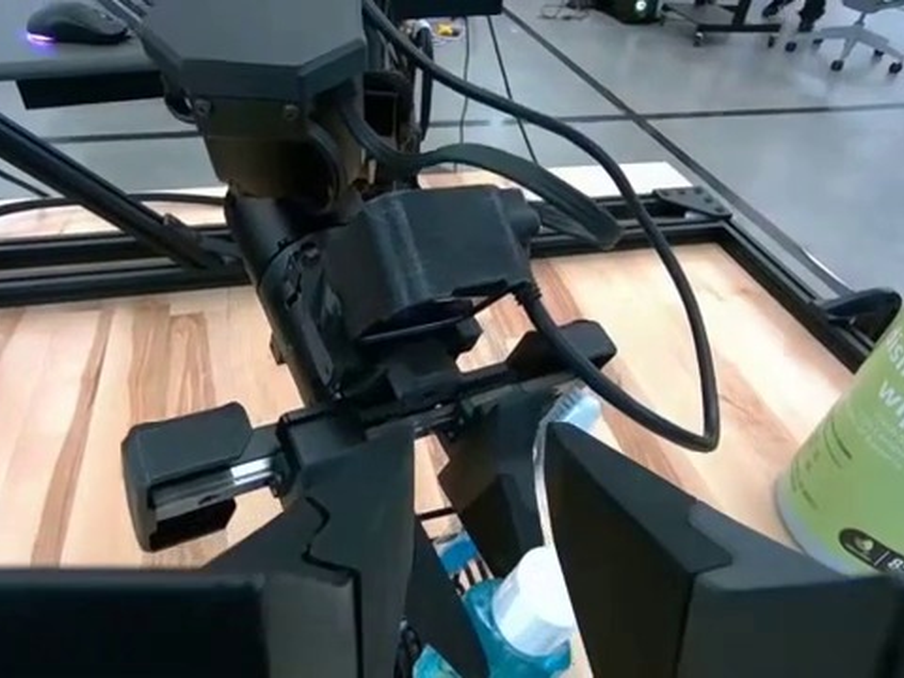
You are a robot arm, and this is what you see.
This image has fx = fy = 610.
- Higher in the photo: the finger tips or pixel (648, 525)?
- The finger tips are higher in the photo.
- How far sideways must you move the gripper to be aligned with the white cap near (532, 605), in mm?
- About 24 millimeters right, I think.
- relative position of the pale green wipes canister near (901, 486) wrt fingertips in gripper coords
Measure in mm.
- 231 millimeters right, 120 millimeters down and 165 millimeters forward to reach the pale green wipes canister near (901, 486).
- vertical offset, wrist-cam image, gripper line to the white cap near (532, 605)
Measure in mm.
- It's 88 millimeters down.
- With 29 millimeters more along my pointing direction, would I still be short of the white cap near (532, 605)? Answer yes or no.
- yes
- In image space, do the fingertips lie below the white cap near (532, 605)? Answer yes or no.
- No.
